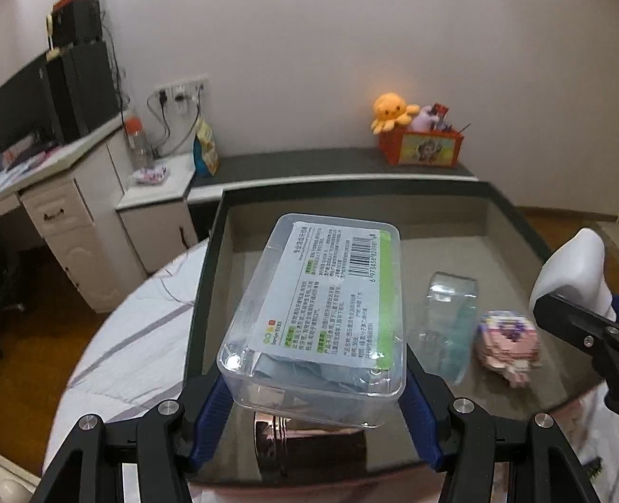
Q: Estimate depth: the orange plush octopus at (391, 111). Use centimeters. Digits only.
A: 102.0
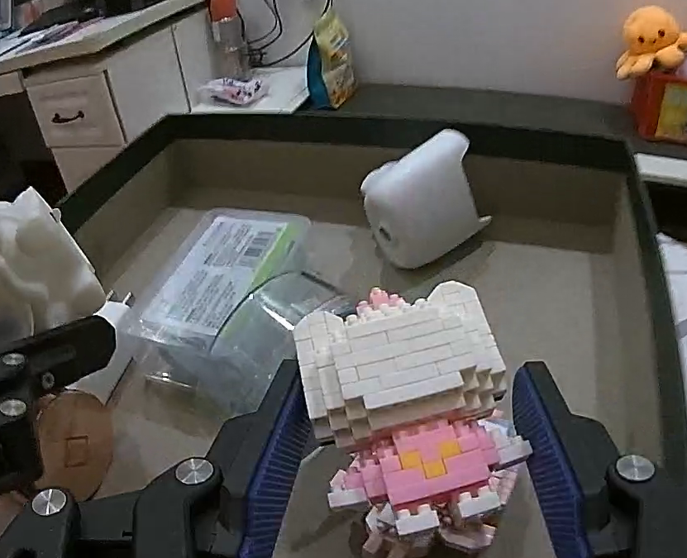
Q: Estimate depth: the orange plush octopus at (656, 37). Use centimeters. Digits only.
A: 82.3
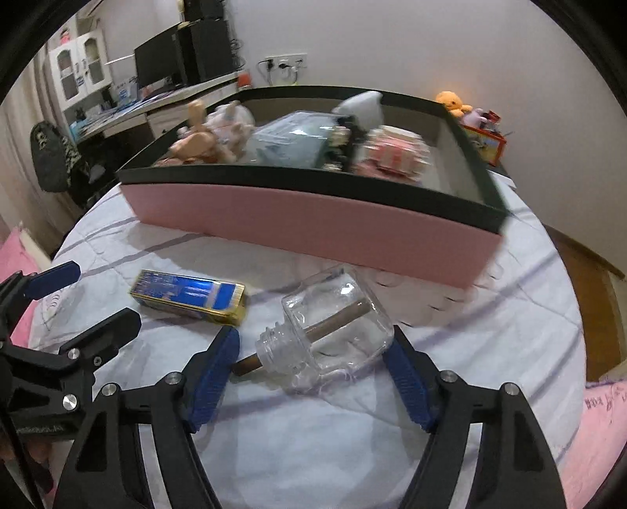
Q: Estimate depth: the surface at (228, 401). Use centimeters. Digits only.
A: 9.6
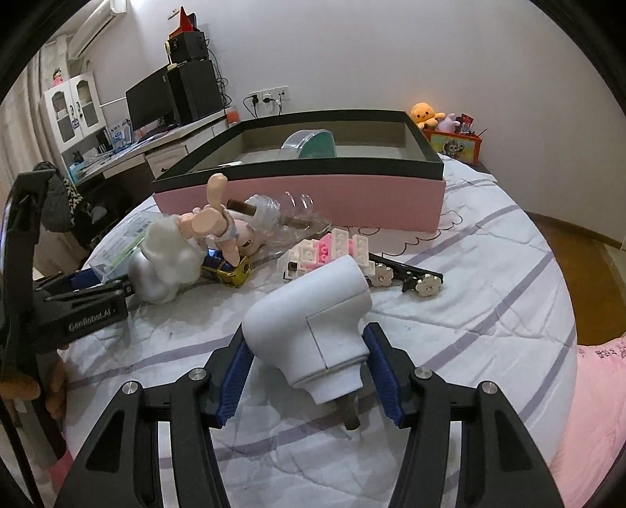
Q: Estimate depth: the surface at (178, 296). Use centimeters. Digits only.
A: 16.1
